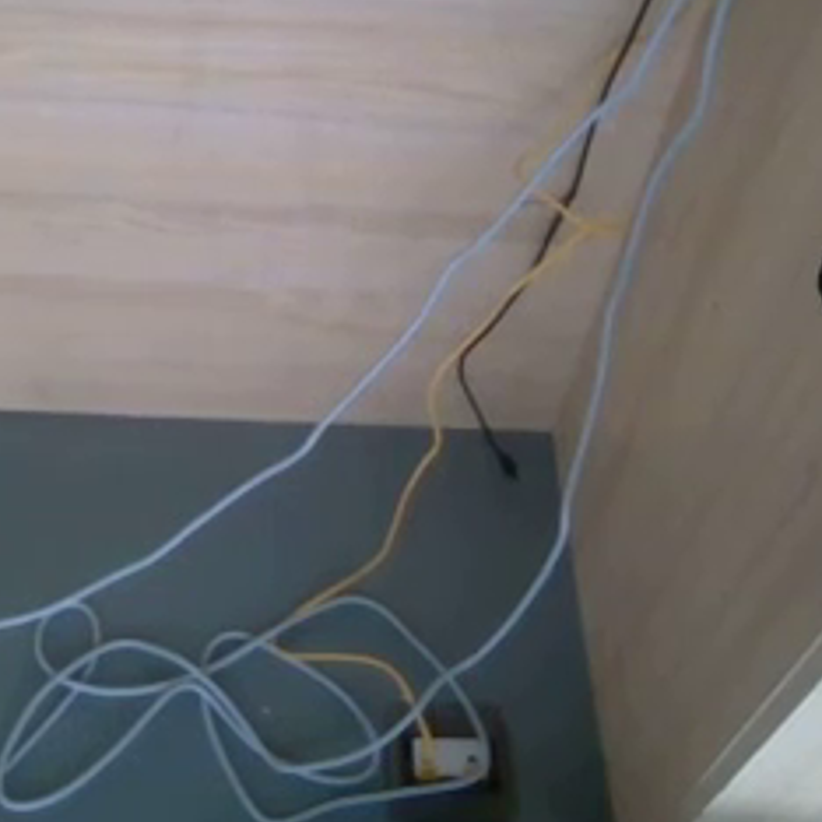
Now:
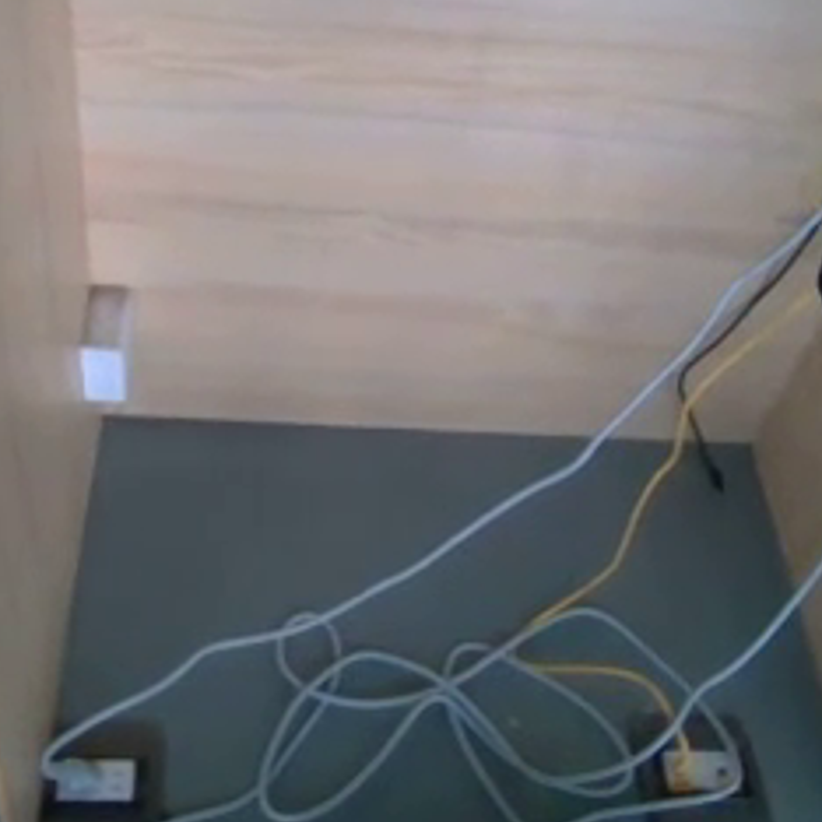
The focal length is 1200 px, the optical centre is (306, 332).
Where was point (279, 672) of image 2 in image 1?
[33, 660]
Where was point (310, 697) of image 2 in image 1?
[60, 685]
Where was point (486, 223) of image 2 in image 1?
[235, 208]
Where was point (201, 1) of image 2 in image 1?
out of view
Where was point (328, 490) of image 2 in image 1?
[111, 477]
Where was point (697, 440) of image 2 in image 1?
[481, 428]
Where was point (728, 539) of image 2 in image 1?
[512, 528]
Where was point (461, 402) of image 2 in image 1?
[251, 390]
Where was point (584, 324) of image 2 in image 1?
[358, 311]
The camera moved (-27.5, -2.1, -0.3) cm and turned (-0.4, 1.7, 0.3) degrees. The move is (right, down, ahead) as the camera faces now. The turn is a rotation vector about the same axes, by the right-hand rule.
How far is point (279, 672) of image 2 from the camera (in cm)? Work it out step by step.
Same point in image 1: (33, 660)
Lens distortion: small
Without the rotation = (33, 660) rotated by (0.4, -1.7, -0.3) degrees = (-2, 655)
Disparity in x = -2 - 279 = -281 px
Pixels from centre = -2 - 306 = -308 px
Depth = (focal length · move right - pixels from centre · move ahead) / disparity = (1200 · (-27.5) - (-308) · (-0.3)) / (-281) = (-33000 - 92.4) / (-281) = -33092.4 / (-281) = 117.8 cm
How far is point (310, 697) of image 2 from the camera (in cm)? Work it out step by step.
Same point in image 1: (60, 685)
Lens distortion: small
Without the rotation = (60, 685) rotated by (0.4, -1.7, -0.3) degrees = (25, 680)
Disparity in x = 25 - 310 = -285 px
Pixels from centre = 25 - 306 = -281 px
Depth = (focal length · move right - pixels from centre · move ahead) / disparity = (1200 · (-27.5) - (-281) · (-0.3)) / (-285) = (-33000 - 84.3) / (-285) = -33084.3 / (-285) = 116.1 cm
